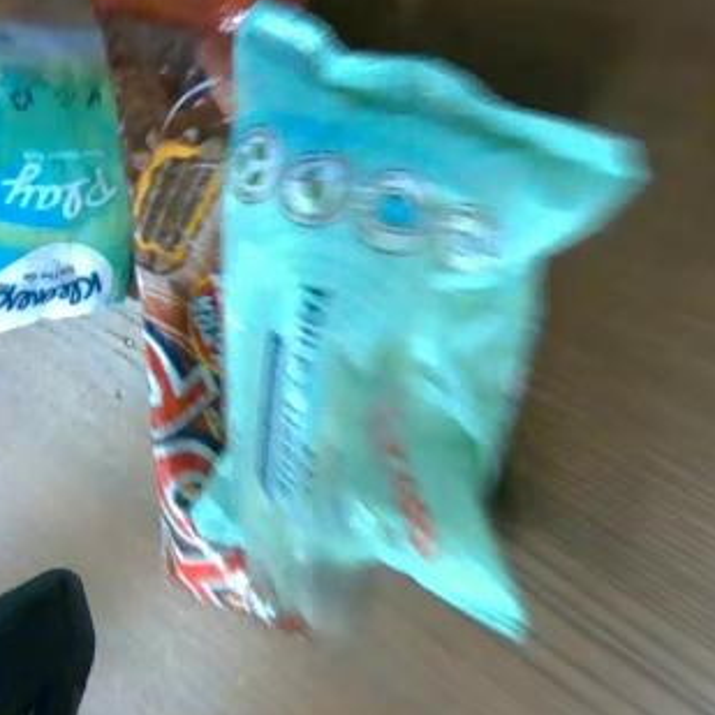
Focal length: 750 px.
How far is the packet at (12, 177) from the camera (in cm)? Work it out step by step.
Physical span ≈ 7.4 cm
Edge pixels: (11, 23), (14, 326)
Span in the image = sqrt((14 - 11)^2 + (326 - 23)^2) = 303 px
Distance = focal length * physical span / span in the image = 750 * 7.4 / 303 = 18.3 cm
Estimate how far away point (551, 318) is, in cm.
16.3
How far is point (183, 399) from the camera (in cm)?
17.8
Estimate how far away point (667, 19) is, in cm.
13.5
